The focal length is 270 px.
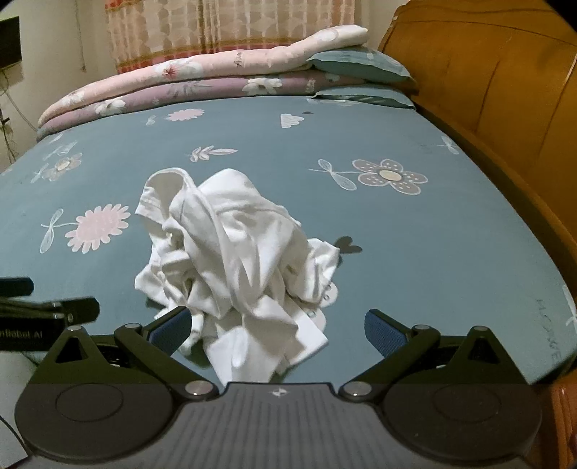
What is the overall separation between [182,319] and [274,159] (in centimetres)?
49.6

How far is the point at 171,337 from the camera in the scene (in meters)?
0.109

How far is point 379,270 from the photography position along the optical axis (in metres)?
0.341

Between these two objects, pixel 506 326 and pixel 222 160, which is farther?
pixel 222 160

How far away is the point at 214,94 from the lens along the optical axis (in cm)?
99.7

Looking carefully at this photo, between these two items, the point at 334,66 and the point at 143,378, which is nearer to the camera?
the point at 143,378

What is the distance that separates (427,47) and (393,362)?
49.48 inches

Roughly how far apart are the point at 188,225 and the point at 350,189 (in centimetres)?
33.9

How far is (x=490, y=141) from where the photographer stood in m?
0.507

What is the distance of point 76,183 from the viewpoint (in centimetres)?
55.3

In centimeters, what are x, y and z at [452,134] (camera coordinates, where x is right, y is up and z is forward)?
(54.8, 36.7, 67.7)

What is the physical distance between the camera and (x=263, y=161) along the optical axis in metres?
0.554

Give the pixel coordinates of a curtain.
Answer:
[230, 28]

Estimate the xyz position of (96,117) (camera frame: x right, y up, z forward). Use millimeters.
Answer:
(-944, 676, 1015)

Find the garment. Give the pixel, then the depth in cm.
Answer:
[237, 260], 22.1 cm

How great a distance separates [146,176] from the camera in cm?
53.7

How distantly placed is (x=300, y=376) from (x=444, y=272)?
0.249 meters

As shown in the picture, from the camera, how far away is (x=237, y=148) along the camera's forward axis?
609 mm

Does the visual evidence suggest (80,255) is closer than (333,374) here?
No
